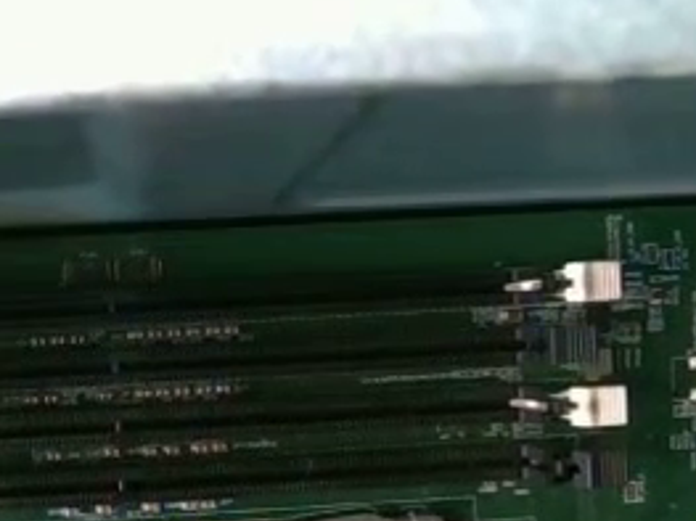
lens-to-point 117,358 distance:
7.0 inches.
est. distance point 117,358 to point 173,376:
0.4 inches.
est. distance point 506,173 to point 517,490:
2.4 inches.
depth at point 64,308:
7.0 inches.
larger camera distance point 517,490 or point 223,202:
Point 517,490.
point 173,376 depth:
7.1 inches.
distance between point 223,202 and point 538,236:
2.4 inches.
